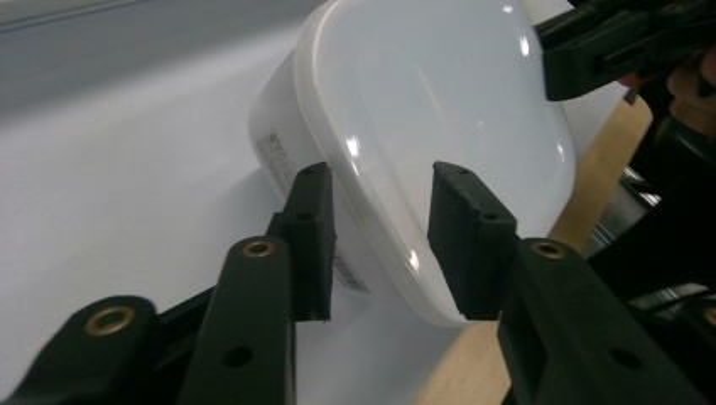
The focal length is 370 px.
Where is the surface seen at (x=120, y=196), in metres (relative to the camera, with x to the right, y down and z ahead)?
(-0.098, -0.003, 0.150)

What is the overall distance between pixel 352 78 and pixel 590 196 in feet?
0.791

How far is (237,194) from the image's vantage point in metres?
0.170

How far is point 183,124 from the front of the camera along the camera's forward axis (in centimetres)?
17.5

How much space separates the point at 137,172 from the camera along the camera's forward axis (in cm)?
15.7

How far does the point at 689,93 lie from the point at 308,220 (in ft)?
0.759

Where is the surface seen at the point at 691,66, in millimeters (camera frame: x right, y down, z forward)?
(173, -71, 189)

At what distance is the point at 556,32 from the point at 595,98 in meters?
0.219

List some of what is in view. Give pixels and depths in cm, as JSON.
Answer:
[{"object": "white container", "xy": [439, 102], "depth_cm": 14.4}]

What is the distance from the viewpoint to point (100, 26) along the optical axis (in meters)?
0.181

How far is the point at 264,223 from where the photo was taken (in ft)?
0.552

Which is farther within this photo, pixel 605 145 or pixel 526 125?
pixel 605 145

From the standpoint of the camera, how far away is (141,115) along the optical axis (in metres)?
0.169

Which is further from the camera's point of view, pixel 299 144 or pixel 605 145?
pixel 605 145

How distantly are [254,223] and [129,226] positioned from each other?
49 millimetres

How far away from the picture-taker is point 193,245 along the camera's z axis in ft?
0.501

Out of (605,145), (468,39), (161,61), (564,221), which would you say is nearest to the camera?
(468,39)

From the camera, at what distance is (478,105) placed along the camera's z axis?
0.157 meters
